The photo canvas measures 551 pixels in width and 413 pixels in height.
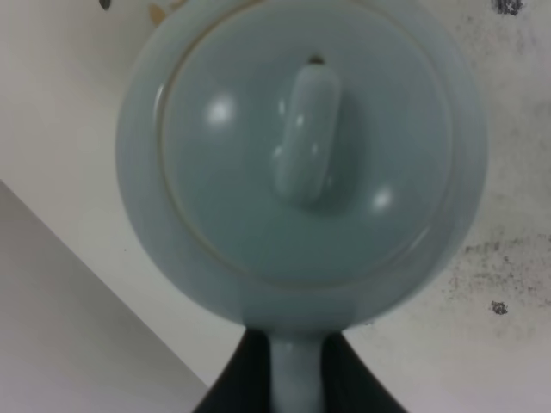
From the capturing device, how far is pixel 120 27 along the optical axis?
0.245 m

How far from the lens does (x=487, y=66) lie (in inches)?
7.43

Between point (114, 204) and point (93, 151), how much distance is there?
4.2 centimetres

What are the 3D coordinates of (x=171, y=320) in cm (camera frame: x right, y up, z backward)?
(-8.2, -9.2, -41.7)

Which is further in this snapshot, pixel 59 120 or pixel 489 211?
pixel 59 120

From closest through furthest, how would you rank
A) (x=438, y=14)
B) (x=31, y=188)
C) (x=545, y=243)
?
1. (x=438, y=14)
2. (x=545, y=243)
3. (x=31, y=188)

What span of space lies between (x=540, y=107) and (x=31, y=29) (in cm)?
24.2

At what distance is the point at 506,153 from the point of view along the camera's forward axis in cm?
20.8

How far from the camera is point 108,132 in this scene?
30.0 centimetres

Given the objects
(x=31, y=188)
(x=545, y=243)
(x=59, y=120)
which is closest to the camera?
(x=545, y=243)

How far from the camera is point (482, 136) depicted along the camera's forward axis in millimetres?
203

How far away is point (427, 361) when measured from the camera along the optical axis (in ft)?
1.036

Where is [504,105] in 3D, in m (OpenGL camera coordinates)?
(0.085, 0.037, -0.195)

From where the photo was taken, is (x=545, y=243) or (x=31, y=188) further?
(x=31, y=188)

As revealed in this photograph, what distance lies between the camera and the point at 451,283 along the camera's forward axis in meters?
0.266

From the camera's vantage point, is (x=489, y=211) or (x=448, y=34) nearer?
(x=448, y=34)

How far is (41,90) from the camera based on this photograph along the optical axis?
30.2 cm

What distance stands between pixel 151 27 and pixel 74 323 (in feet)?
0.976

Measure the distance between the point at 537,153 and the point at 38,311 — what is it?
39.4 centimetres

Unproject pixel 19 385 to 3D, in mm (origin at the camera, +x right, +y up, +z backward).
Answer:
(-208, -147, -429)

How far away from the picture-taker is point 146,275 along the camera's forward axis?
38.9cm

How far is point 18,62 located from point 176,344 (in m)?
0.251

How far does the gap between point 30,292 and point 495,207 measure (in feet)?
1.213
